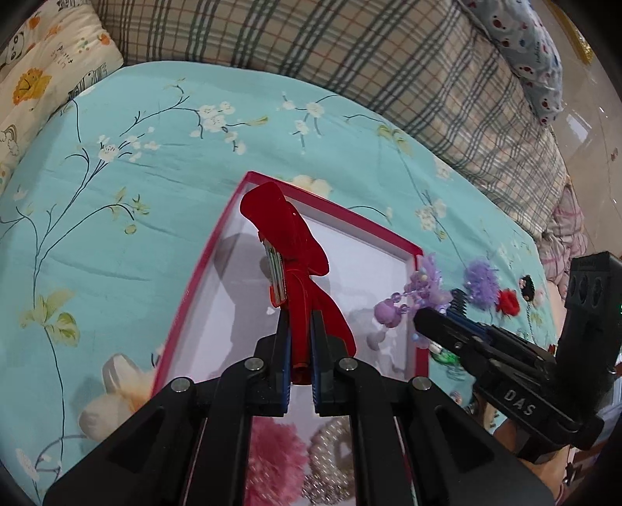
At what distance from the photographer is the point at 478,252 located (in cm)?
34.3

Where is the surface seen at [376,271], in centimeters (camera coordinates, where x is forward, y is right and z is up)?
(24.7, 8.2, -1.6)

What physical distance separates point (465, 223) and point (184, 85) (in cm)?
48.5

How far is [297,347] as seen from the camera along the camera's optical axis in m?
0.099

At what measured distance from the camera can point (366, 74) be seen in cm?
28.2

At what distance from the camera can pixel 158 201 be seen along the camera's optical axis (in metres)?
0.186

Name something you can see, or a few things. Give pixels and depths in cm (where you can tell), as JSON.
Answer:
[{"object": "pink pom", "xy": [271, 455], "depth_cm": 10.8}, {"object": "pearl ring", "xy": [330, 459]}, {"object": "red bow", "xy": [290, 248], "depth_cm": 14.1}, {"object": "scrunchie", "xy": [420, 287], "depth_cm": 15.0}, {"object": "box", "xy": [229, 218], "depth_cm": 19.7}, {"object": "red pom", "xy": [507, 301]}]

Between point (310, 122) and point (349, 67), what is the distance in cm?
12.6

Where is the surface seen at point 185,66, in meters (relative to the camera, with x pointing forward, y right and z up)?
(0.239, -0.166, 0.275)

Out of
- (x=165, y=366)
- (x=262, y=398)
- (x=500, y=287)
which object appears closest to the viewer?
(x=262, y=398)

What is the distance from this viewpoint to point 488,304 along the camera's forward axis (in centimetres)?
28.7

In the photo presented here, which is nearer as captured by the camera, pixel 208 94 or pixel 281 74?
pixel 208 94

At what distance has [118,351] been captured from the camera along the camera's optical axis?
0.125 metres

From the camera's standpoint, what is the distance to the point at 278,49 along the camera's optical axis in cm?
25.3

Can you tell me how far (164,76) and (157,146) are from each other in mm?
141

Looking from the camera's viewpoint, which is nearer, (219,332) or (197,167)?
(219,332)

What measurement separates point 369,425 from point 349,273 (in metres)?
0.186

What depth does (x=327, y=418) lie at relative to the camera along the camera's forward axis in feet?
0.523
